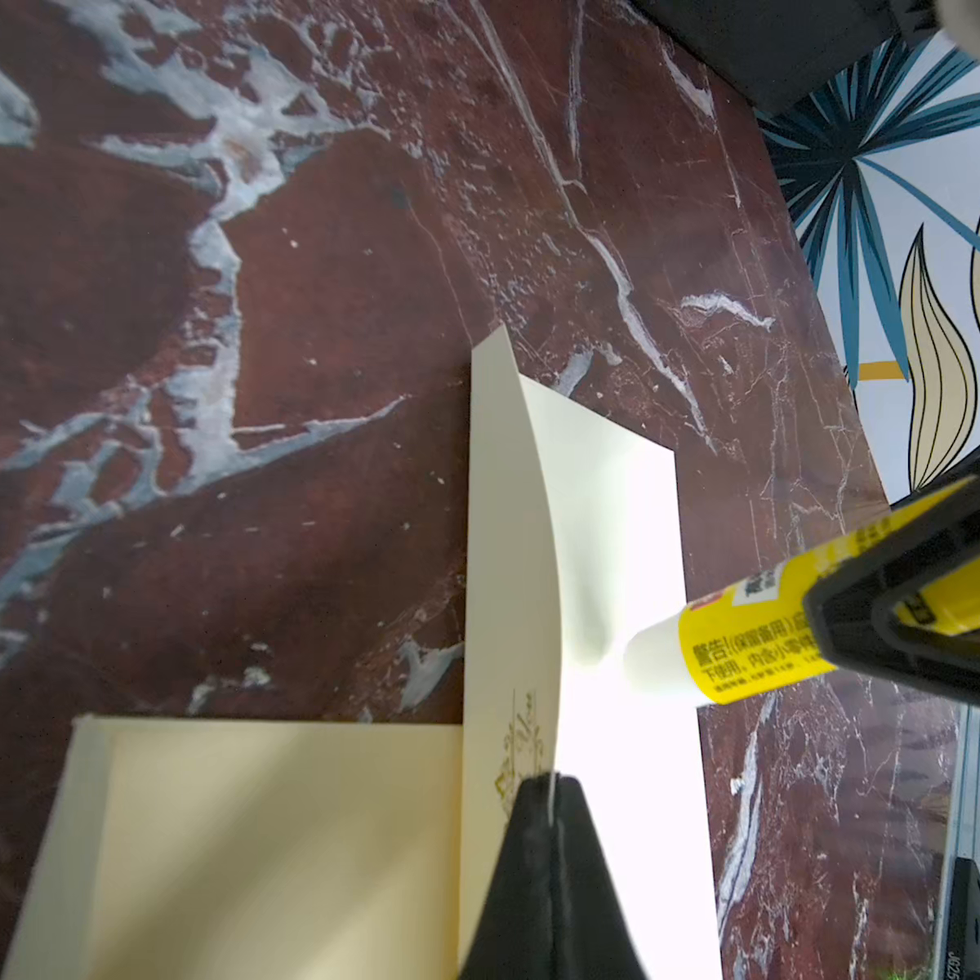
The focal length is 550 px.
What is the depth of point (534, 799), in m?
0.085
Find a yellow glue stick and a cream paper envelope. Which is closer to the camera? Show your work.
Yellow glue stick: pixel (731, 648), depth ~ 13.1 cm
Cream paper envelope: pixel (251, 848), depth ~ 10.3 cm
Comparison: 10.3 < 13.1
Closer to the camera: cream paper envelope
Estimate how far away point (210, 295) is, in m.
0.121
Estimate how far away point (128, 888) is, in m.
0.090
